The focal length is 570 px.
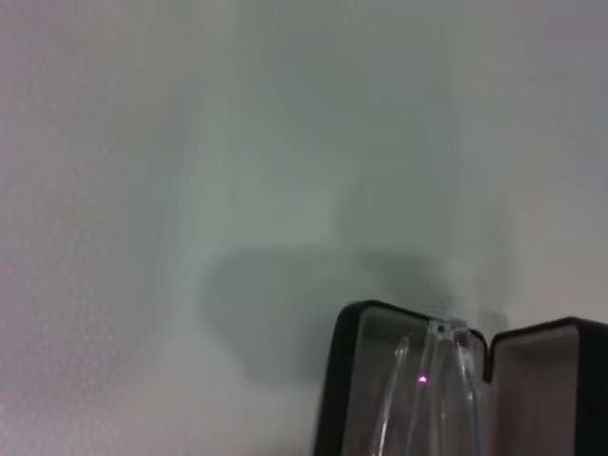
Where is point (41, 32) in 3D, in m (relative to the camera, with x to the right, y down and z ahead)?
(-0.090, -0.066, 0.195)

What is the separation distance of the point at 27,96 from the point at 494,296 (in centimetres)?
19.3

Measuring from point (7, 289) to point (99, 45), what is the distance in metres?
0.09

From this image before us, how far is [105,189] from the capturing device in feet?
0.63

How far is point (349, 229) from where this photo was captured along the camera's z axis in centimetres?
22.5

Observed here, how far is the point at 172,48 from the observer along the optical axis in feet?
0.70

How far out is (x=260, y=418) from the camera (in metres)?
0.20

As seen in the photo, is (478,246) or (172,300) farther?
(478,246)

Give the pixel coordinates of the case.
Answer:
(332,400)

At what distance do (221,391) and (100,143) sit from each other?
0.09 meters

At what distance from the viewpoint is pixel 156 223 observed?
0.20 metres

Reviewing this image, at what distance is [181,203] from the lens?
201mm

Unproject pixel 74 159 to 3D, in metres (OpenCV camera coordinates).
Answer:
(-0.078, -0.023, 0.191)

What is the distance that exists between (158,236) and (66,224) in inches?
1.13

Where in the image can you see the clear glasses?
[439, 380]

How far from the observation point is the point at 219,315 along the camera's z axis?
198mm

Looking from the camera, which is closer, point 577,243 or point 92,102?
point 92,102

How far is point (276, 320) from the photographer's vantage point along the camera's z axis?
20.6 cm
